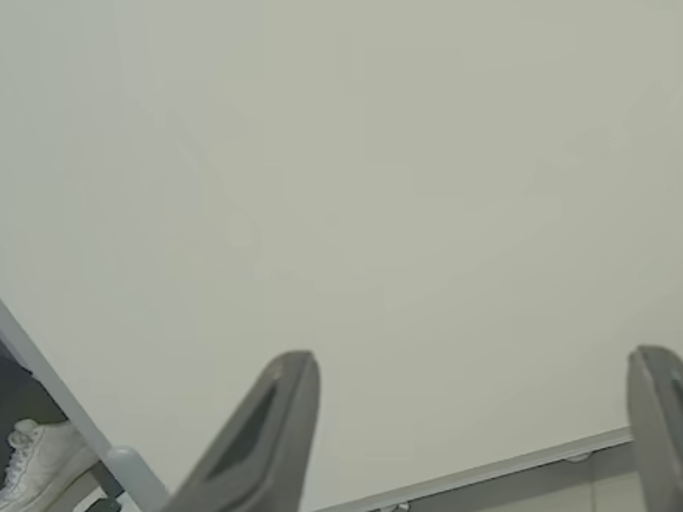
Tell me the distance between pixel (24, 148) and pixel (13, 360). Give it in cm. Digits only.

87.4

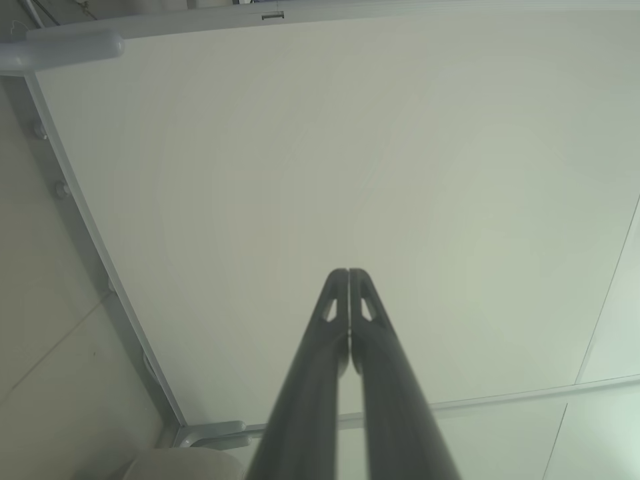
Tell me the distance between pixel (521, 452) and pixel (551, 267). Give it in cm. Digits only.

73.5

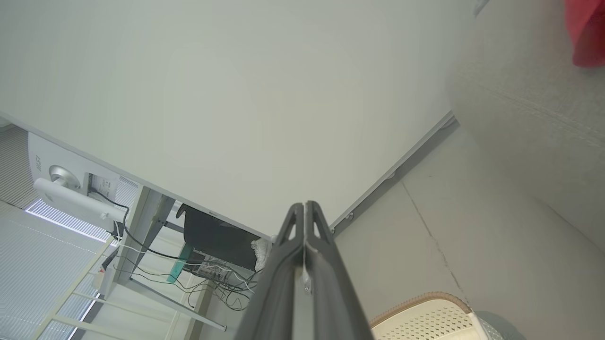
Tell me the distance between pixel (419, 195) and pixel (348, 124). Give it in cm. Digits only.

32.5

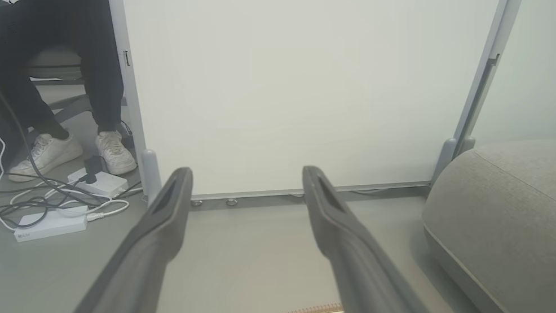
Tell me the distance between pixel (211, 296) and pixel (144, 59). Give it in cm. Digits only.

60.1

